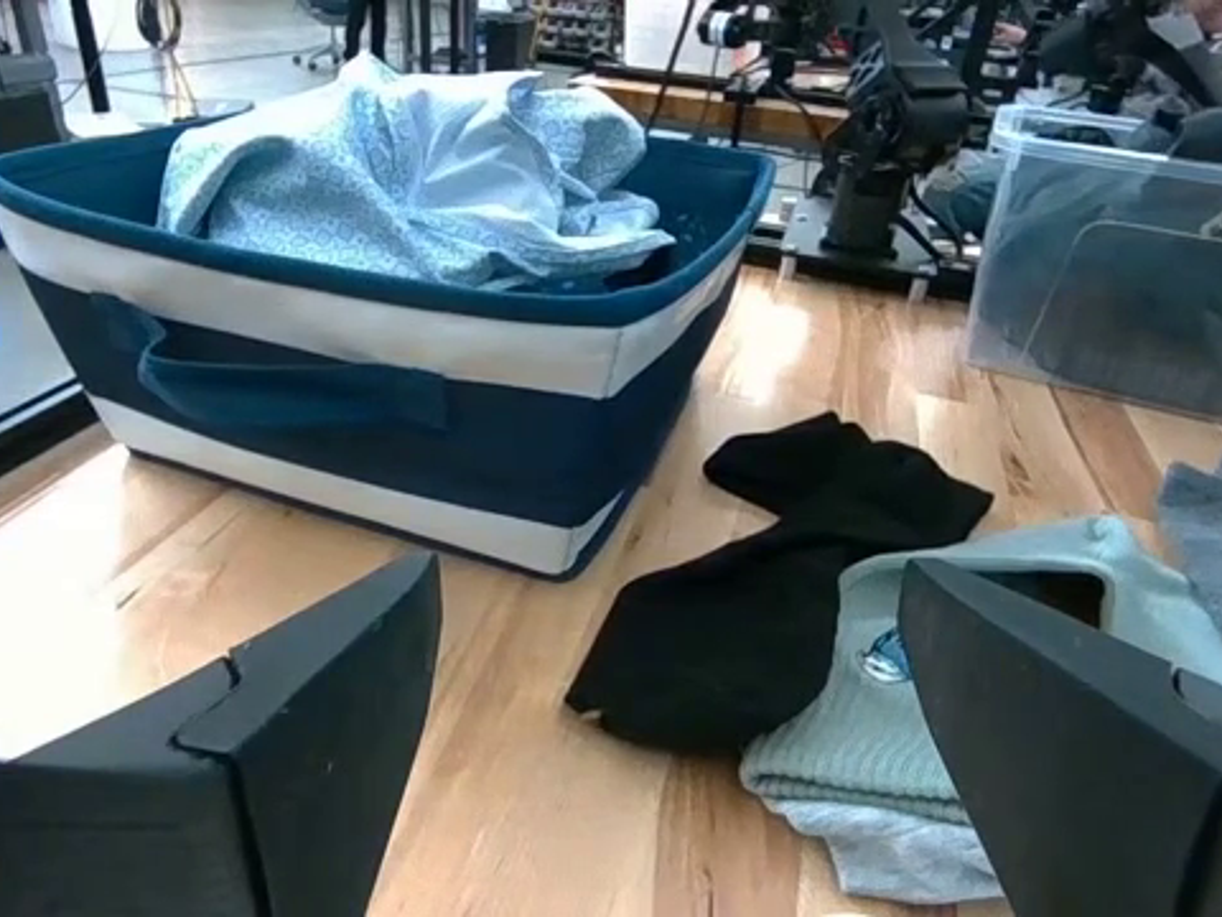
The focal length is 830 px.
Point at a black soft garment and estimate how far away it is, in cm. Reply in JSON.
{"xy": [709, 658], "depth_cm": 28.6}
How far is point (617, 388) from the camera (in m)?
0.270
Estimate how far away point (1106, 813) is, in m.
0.070
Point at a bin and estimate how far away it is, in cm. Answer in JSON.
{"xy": [1190, 291], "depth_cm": 49.5}
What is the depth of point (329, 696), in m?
0.072
